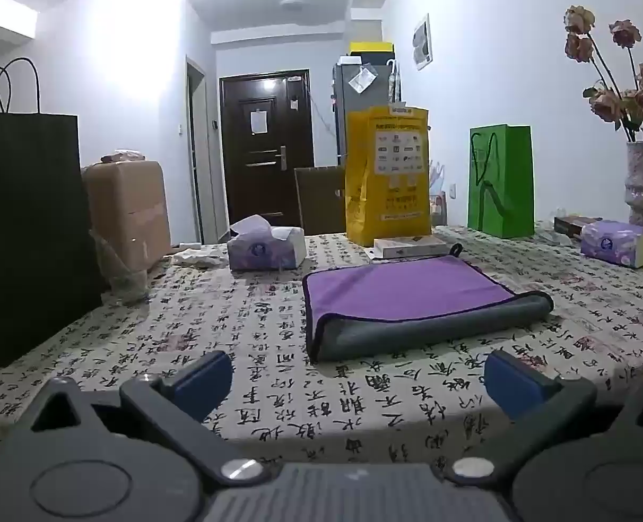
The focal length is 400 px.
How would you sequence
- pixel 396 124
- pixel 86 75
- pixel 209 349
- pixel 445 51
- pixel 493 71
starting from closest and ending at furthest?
pixel 209 349 → pixel 396 124 → pixel 493 71 → pixel 445 51 → pixel 86 75

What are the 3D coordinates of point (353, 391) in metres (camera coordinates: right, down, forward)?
(0.027, 0.116, 0.338)

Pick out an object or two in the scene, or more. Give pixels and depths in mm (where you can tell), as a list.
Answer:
- table [213,328]: 501 mm
- towel [415,301]: 527 mm
- flat white box [409,246]: 757 mm
- tall black paper bag [17,232]
- yellow bag [388,174]: 827 mm
- green gift bag [501,180]: 840 mm

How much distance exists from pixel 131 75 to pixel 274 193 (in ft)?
8.624

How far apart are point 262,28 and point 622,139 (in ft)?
15.272

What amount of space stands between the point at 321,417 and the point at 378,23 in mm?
4245

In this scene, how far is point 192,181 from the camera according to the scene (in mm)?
3828

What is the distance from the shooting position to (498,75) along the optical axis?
1484mm

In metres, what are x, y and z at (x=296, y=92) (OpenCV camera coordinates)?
(-0.351, -2.175, 4.797)

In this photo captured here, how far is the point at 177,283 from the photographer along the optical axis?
0.712 metres

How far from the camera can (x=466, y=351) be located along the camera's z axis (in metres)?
0.385

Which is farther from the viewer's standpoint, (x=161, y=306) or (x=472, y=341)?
(x=161, y=306)

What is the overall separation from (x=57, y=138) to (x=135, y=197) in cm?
23.2

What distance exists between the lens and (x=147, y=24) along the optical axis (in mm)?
2596

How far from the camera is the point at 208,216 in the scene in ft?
14.492

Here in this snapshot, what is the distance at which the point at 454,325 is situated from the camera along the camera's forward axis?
416 millimetres

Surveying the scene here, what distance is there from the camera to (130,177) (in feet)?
2.241

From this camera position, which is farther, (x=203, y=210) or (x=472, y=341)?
(x=203, y=210)
